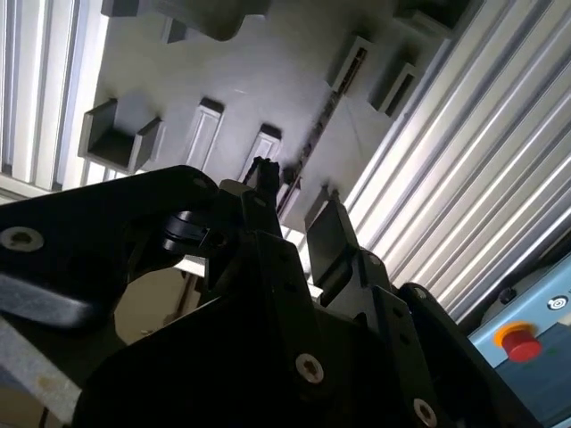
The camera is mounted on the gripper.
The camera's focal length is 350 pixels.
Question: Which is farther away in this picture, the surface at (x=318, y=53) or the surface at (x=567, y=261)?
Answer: The surface at (x=567, y=261).

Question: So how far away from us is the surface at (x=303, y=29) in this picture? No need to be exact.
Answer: 23 centimetres.

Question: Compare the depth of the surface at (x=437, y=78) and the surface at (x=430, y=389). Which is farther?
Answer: The surface at (x=437, y=78).

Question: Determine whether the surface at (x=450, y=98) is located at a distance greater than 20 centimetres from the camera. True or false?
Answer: True.

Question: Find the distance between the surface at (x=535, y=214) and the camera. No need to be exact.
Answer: 31 centimetres.

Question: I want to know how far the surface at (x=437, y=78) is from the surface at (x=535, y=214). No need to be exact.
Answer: 16 centimetres.

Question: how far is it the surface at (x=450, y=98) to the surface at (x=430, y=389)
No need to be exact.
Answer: 25 centimetres.

